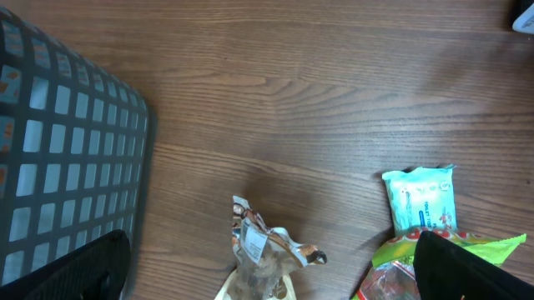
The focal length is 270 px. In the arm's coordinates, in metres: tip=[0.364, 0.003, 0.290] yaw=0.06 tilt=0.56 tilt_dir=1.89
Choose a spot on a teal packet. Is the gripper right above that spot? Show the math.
Teal packet: at (420, 188)
Spot straight below the gripper: (301, 192)
Gap right in the image ≈ 0.144 m
Gap up in the image ≈ 0.009 m
Image right, in the arm's axes = (cos(yaw), sin(yaw)) = (cos(0.06), sin(0.06)) = (0.998, 0.060)
Image up, in the arm's axes = (-sin(yaw), cos(yaw)) = (-0.060, 0.998)
Move = gap right · image right + gap up · image up = 0.144 · (0.998, 0.060) + 0.009 · (-0.060, 0.998) = (0.143, 0.018) m
New position = tip + move = (0.364, 0.003) + (0.143, 0.018) = (0.507, 0.021) m
Length of the move = √(0.143² + 0.018²) = 0.144 m
Lined up (within 0.02 m)? 0.144 ≥ 0.02, so no
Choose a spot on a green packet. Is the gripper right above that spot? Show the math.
Green packet: at (492, 249)
Spot straight below the gripper: (301, 192)
Gap right in the image ≈ 0.192 m
Gap up in the image ≈ -0.048 m
Image right, in the arm's axes = (cos(yaw), sin(yaw)) = (cos(0.06), sin(0.06)) = (0.998, 0.060)
Image up, in the arm's axes = (-sin(yaw), cos(yaw)) = (-0.060, 0.998)
Move = gap right · image right + gap up · image up = 0.192 · (0.998, 0.060) + (-0.048) · (-0.060, 0.998) = (0.194, -0.036) m
New position = tip + move = (0.364, 0.003) + (0.194, -0.036) = (0.558, -0.033) m
Length of the move = √(0.194² + (-0.036)²) = 0.197 m
Lined up (within 0.02 m)? 0.197 ≥ 0.02, so no
